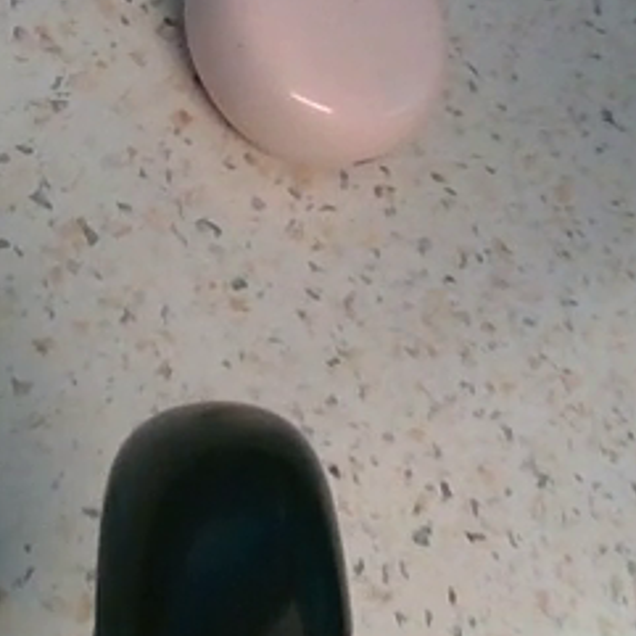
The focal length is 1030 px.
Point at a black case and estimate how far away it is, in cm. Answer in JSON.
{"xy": [222, 618], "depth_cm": 7.6}
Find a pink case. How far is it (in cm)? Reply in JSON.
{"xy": [315, 22], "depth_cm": 16.8}
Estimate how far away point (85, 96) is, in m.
0.167
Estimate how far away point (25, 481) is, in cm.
14.8
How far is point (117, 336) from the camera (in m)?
0.160
